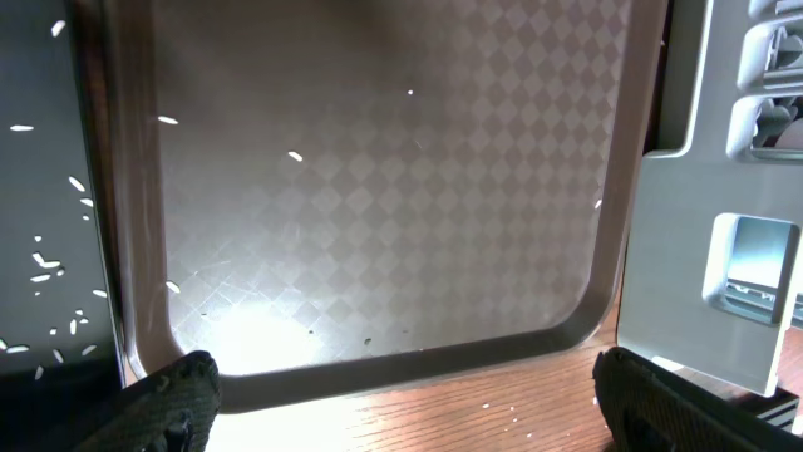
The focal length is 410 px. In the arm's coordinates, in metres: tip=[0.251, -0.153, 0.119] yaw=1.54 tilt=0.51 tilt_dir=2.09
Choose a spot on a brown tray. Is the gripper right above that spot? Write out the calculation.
Brown tray: at (394, 259)
Going straight down, the gripper lands at: (296, 247)
Gap right in the image ~ 0.054 m
Gap up in the image ~ -0.012 m
Image right, in the arm's axes = (cos(yaw), sin(yaw)) = (cos(1.54), sin(1.54)) = (0.031, 1.000)
Image up, in the arm's axes = (-sin(yaw), cos(yaw)) = (-1.000, 0.031)
Move = gap right * image right + gap up * image up = 0.054 * (0.031, 1.000) + (-0.012) * (-1.000, 0.031) = (0.014, 0.054) m
New position = tip + move = (0.251, -0.153) + (0.014, 0.054) = (0.265, -0.099) m
Length of the move = sqrt(0.014**2 + 0.054**2) = 0.056 m
Lined up (within 0.02 m)? 0.056 >= 0.02, so no
